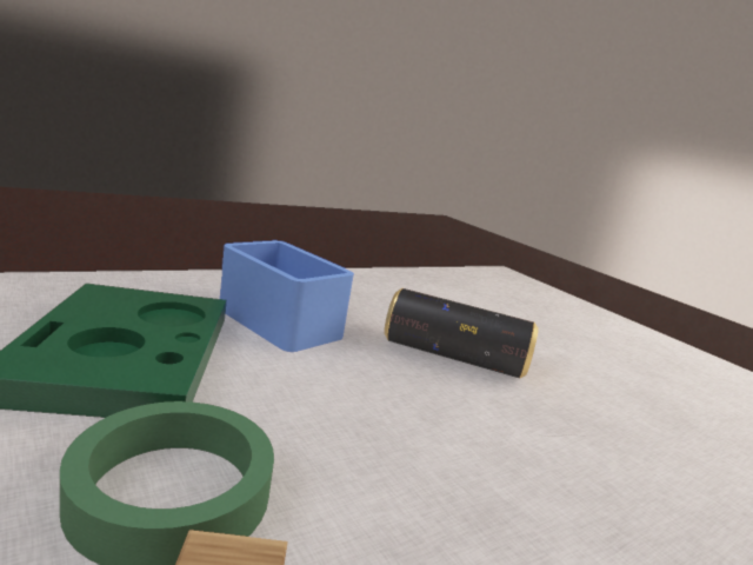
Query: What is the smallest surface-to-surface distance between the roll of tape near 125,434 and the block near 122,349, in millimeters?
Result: About 13 mm
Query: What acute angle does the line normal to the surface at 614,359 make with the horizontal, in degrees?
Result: About 90 degrees
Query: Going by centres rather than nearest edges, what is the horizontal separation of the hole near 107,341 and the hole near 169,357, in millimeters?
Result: About 48 mm
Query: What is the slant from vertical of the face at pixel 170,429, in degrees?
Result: About 0 degrees
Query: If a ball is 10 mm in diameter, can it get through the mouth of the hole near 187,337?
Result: Yes
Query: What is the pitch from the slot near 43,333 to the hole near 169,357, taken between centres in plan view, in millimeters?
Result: About 89 mm
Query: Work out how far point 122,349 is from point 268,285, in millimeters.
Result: About 124 mm
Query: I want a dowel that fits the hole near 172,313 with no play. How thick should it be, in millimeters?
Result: About 52 mm
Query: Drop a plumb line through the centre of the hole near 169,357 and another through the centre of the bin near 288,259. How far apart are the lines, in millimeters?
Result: About 152 mm
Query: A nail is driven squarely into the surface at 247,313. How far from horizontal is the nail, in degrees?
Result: About 0 degrees
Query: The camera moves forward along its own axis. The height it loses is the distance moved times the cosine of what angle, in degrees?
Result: About 73 degrees
